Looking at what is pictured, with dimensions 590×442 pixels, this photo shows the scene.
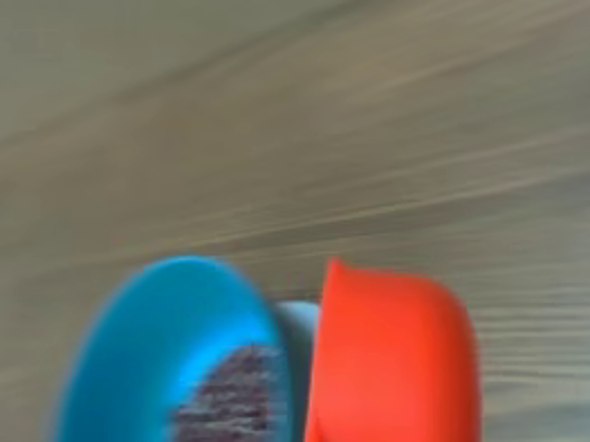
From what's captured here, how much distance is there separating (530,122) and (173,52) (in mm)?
327

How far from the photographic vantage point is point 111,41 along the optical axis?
59.2cm

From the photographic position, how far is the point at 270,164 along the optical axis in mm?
497

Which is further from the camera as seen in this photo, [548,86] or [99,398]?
[99,398]

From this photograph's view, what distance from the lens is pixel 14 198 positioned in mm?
773

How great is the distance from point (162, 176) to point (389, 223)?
24.2cm

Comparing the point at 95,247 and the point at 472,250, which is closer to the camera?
the point at 472,250

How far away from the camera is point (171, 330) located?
39.2 centimetres

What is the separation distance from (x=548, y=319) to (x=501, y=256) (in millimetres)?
41

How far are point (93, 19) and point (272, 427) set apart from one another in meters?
0.359

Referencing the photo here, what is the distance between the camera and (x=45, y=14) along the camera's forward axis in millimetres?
569

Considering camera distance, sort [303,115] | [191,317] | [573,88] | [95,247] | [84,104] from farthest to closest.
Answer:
[84,104] > [95,247] > [303,115] > [191,317] > [573,88]

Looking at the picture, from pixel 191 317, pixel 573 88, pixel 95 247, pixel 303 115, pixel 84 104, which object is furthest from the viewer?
pixel 84 104

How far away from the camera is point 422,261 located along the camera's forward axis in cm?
38.3

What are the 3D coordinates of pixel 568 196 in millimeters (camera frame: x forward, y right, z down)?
(338, 128, -11)

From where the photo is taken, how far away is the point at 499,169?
0.370 meters

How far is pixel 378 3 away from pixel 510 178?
0.172 metres

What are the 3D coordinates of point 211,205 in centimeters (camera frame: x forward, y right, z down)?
(52.9, -5.9, -1.1)

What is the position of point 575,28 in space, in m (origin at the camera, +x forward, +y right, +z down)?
(0.366, 0.142, -0.097)

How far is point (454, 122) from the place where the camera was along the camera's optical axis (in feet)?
1.313

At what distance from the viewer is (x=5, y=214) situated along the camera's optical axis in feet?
2.538

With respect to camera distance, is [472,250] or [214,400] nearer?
[472,250]

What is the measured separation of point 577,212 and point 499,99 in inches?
3.24
